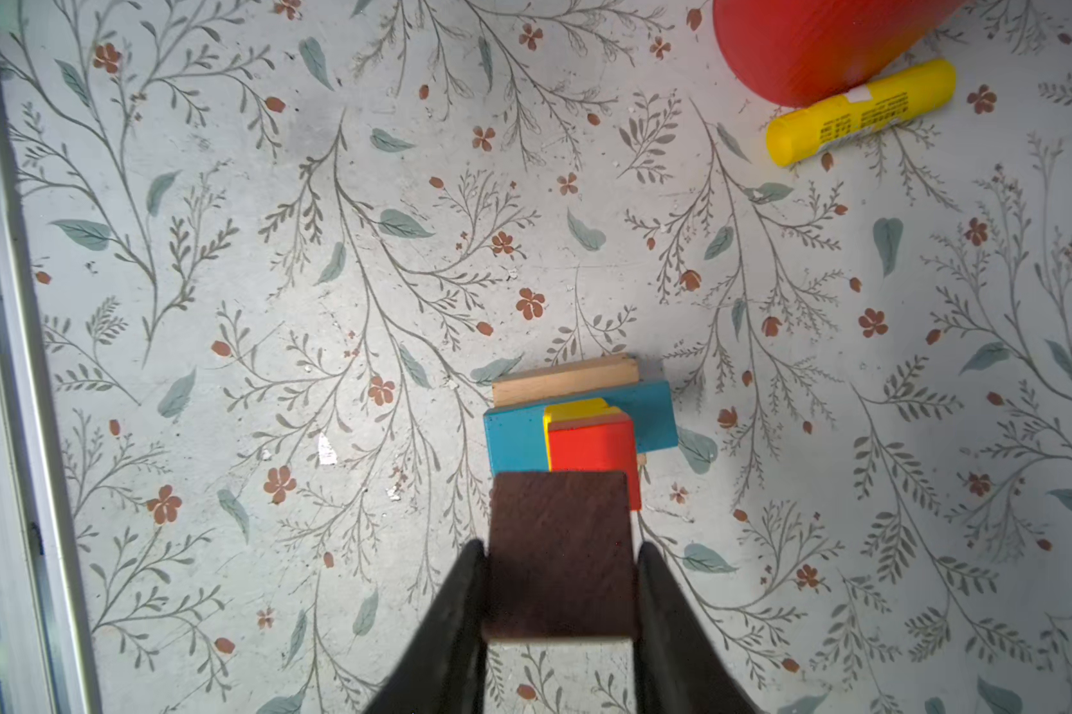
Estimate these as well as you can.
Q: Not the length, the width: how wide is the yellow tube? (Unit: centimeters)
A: Approximately 2.4 centimetres
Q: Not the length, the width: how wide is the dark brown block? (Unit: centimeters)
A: Approximately 3.0 centimetres
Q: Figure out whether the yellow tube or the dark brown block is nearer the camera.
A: The dark brown block
